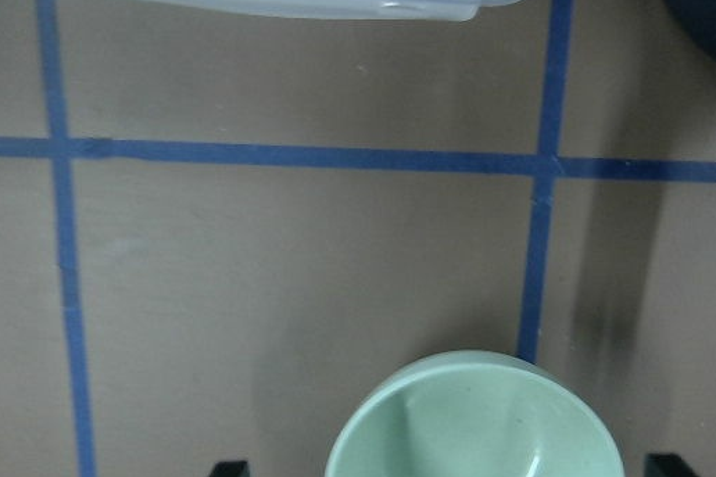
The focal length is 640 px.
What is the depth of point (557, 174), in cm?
30.5
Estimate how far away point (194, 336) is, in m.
0.337
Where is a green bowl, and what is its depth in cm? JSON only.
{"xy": [471, 465], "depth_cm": 34.3}
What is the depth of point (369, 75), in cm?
29.9
